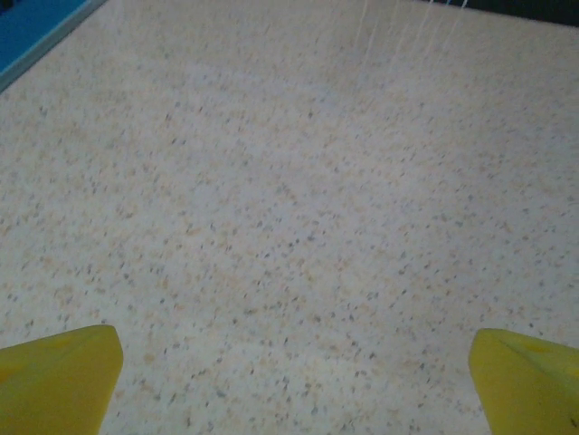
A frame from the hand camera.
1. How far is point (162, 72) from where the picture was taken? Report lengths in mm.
284mm
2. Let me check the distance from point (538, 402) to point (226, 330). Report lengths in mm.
127mm
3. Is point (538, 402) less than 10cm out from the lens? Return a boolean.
true
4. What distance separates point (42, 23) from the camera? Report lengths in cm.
33cm
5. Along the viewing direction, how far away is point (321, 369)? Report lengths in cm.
16cm
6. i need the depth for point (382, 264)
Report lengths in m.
0.20m
